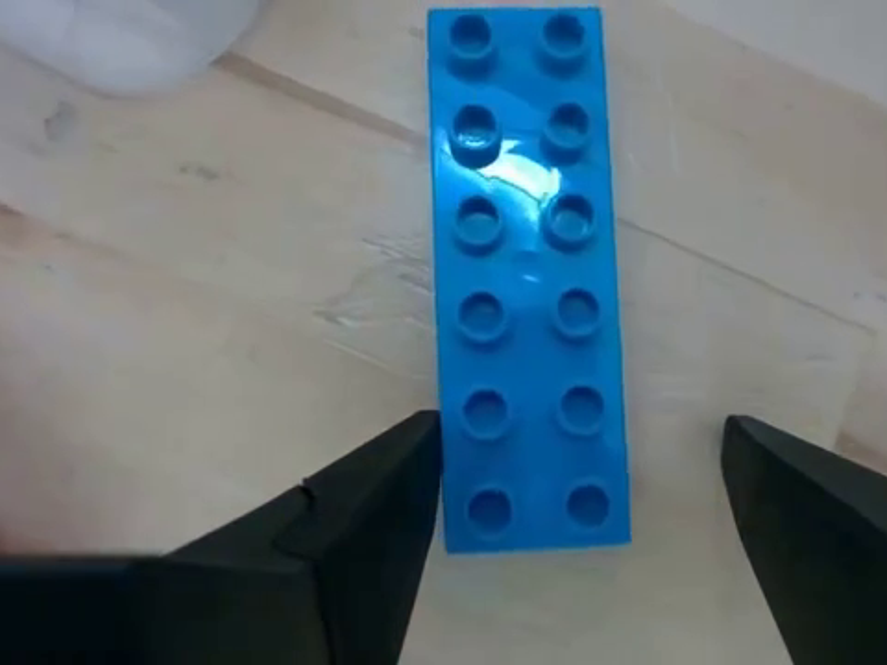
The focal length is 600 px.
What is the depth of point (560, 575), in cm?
10.6
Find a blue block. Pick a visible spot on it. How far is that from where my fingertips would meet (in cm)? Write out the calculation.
Where the fingertips would meet: pixel (586, 438), depth ≈ 10.9 cm
Blue block: pixel (525, 294), depth ≈ 9.6 cm
Forward = object depth − fingertip depth = 9.6 − 10.9 = -1.3 cm
Right of the fingertips ≈ -1.1 cm
Down from the fingertips ≈ -2.5 cm
Straight-line distance = √(forward² + right² + down²) = √((-1.3)² + (-1.1)² + (-2.5)²) = 3.0 cm
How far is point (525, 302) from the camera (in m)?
0.096
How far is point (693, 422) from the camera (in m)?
0.108
